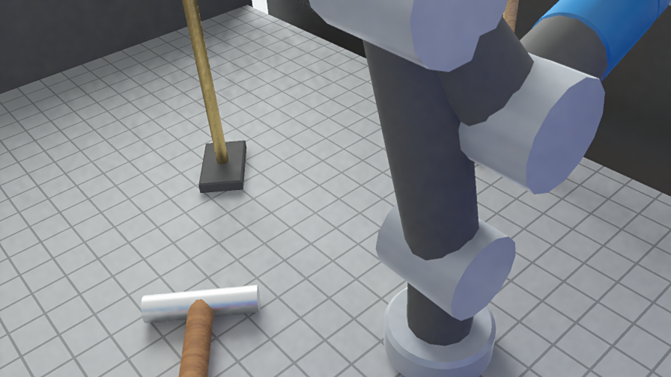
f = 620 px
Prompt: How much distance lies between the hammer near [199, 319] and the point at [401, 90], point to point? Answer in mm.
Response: 328

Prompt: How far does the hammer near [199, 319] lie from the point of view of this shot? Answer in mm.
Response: 571

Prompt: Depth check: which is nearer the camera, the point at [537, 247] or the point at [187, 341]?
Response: point at [187, 341]

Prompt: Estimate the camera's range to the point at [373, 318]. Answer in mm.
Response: 593

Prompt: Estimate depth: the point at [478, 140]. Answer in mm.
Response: 362

